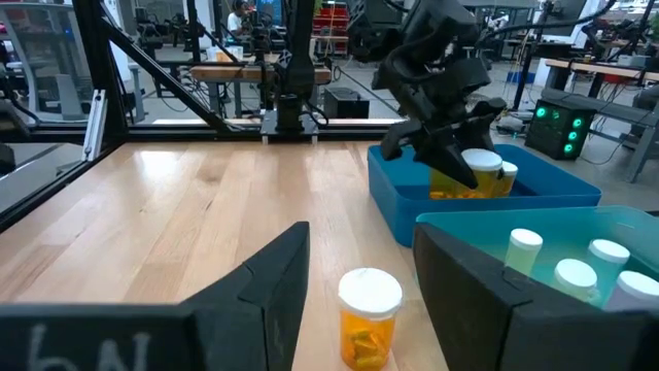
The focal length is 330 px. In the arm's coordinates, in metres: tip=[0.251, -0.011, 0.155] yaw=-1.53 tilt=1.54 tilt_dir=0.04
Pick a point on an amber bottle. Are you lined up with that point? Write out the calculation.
Amber bottle: pixel (479, 176)
Where the gripper would land if it went straight down: below the picture
Offset right in the picture ≈ 0.167 m
Offset up in the picture ≈ 0.266 m
Picture right, in the arm's axes = (cos(yaw), sin(yaw)) = (cos(-1.53), sin(-1.53)) = (0.041, -0.999)
Picture up, in the arm's axes = (-sin(yaw), cos(yaw)) = (0.999, 0.041)
Move = offset right · picture right + offset up · picture up = 0.167 · (0.041, -0.999) + 0.266 · (0.999, 0.041) = (0.273, -0.156) m
Target = tip + move = (0.251, -0.011) + (0.273, -0.156) = (0.524, -0.167) m
Distance to move = √(0.273² + (-0.156)²) = 0.314 m
Lined up (within 0.02 m)? 0.314 ≥ 0.02, so no
